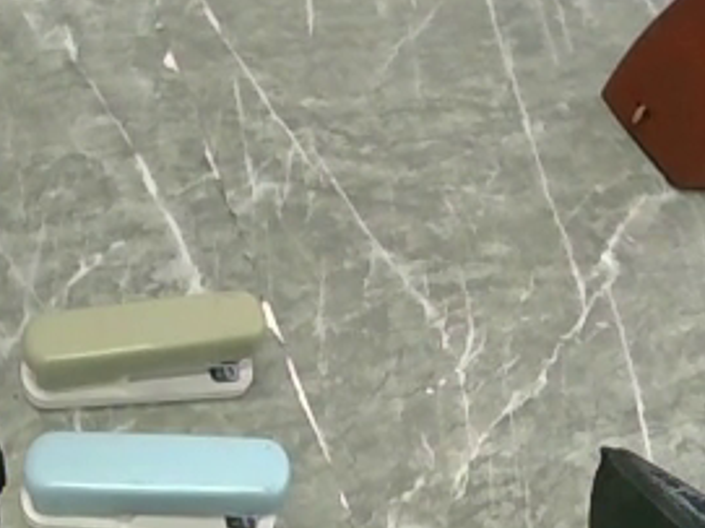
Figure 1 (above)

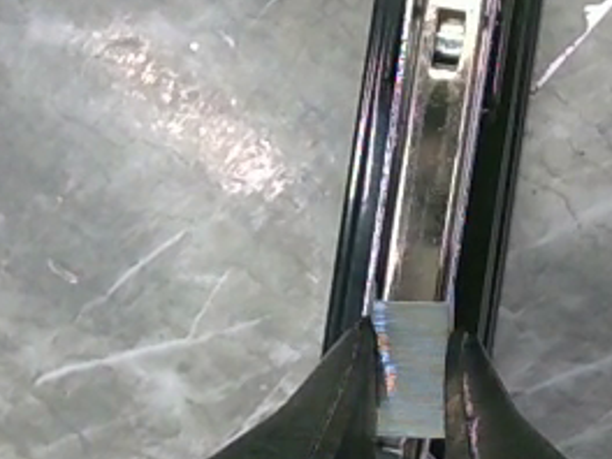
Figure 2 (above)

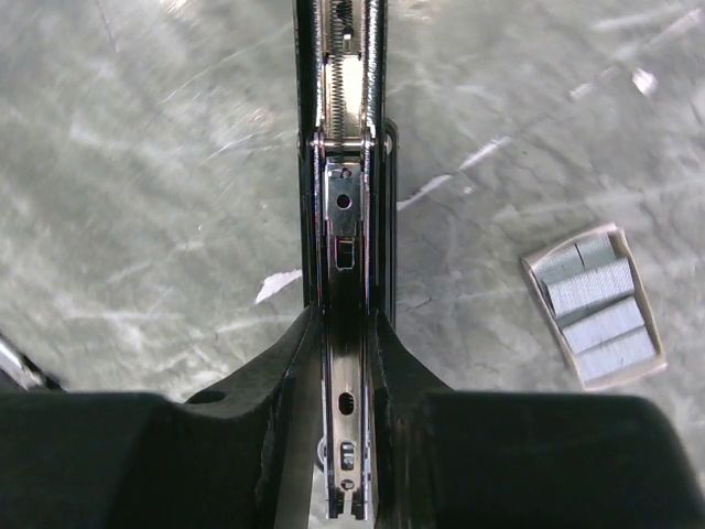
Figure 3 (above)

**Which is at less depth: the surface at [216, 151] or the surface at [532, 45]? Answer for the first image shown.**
surface at [216, 151]

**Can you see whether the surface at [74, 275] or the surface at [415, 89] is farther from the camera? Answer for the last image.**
surface at [74, 275]

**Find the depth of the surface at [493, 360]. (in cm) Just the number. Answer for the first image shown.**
55.0

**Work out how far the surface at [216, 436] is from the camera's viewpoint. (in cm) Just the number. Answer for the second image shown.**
20.8

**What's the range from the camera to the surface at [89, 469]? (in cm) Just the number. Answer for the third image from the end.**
39.0

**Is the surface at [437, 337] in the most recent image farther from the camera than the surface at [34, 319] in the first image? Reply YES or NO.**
NO

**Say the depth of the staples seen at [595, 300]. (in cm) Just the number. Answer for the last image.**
15.0

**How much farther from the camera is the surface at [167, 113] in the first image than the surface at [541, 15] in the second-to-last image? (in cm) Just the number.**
41.7

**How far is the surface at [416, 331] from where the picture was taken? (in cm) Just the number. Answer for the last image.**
17.0

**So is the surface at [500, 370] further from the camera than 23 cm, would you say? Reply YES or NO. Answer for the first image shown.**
YES

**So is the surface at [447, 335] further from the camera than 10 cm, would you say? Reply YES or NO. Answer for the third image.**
YES

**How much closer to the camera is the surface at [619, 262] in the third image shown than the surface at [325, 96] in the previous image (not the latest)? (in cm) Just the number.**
4.4

